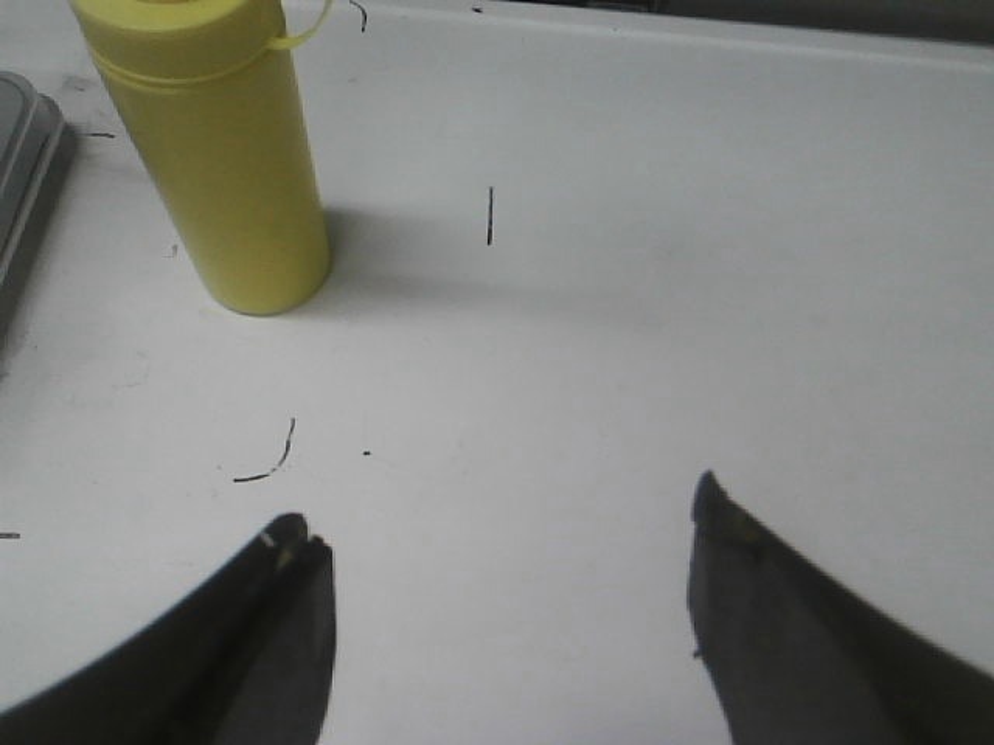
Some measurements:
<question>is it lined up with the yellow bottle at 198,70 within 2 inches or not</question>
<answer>no</answer>
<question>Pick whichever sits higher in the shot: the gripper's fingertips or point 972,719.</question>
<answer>the gripper's fingertips</answer>
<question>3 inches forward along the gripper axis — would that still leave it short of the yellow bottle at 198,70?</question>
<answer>yes</answer>
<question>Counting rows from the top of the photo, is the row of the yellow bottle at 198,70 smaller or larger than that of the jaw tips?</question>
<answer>smaller</answer>
